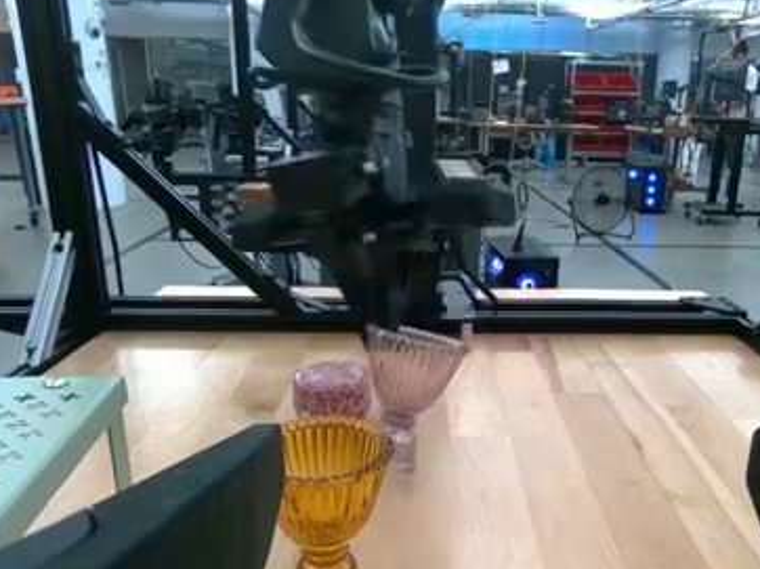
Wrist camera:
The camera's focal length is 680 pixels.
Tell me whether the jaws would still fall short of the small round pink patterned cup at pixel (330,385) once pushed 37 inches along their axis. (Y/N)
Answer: N
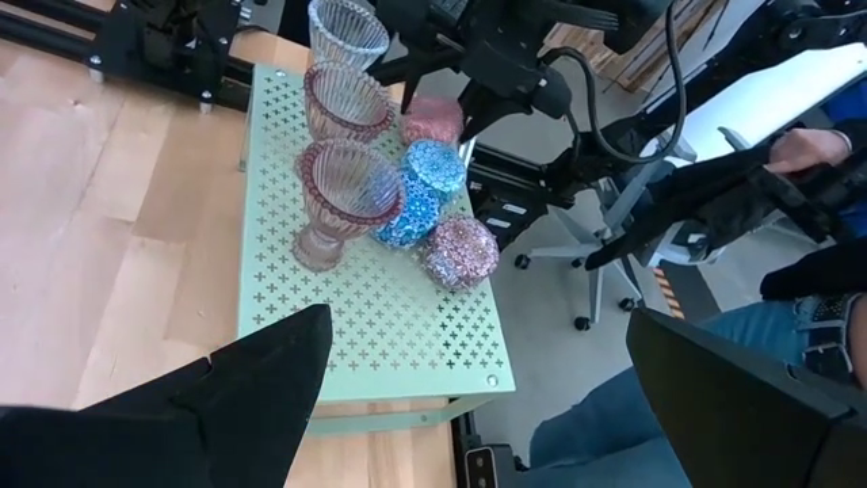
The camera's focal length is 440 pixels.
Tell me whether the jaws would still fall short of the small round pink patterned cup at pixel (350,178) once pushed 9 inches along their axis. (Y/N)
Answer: N
